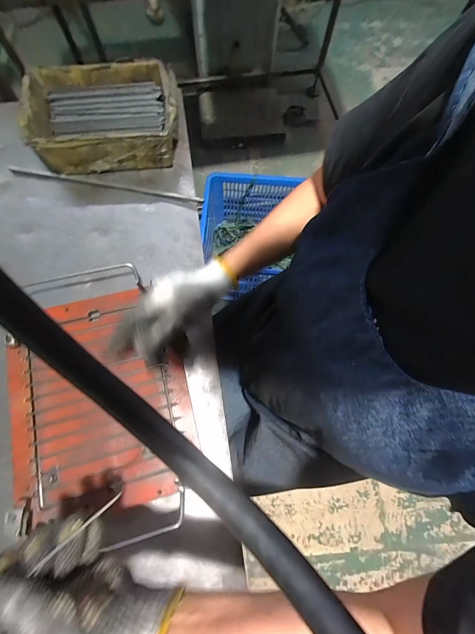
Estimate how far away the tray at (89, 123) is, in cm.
50.8
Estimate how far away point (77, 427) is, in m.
0.386
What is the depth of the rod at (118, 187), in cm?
50.6
